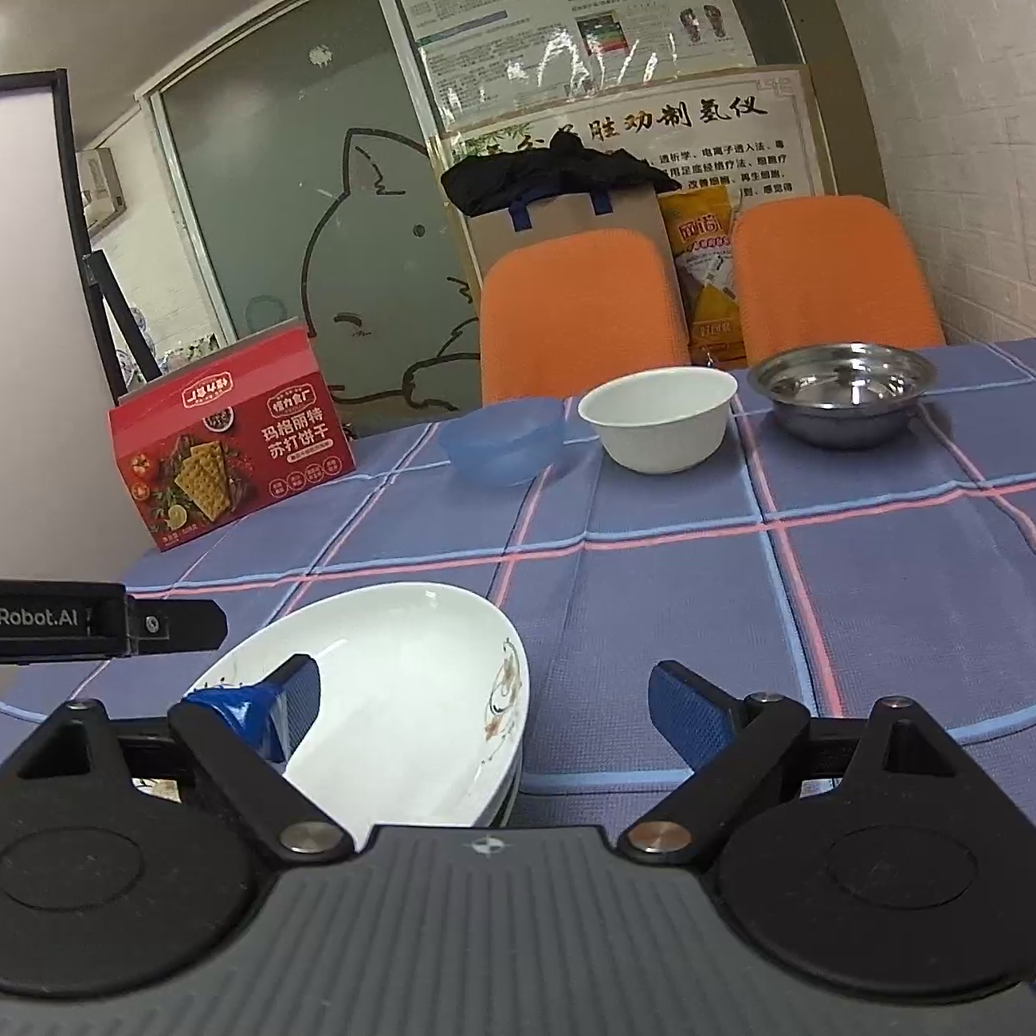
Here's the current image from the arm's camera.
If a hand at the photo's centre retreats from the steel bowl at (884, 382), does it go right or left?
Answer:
left
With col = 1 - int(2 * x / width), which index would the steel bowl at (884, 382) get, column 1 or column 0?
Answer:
column 0
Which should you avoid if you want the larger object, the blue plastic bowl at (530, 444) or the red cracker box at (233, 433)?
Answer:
the blue plastic bowl
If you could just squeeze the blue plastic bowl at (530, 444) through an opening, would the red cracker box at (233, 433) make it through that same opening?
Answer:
no
